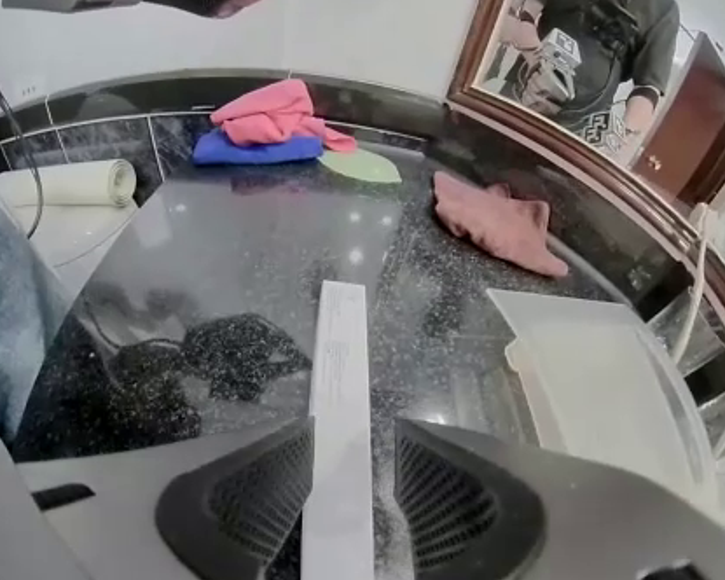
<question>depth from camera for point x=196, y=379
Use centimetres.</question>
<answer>approx. 13.3 centimetres</answer>
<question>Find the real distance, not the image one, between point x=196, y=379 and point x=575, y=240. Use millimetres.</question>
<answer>approx. 443 millimetres</answer>
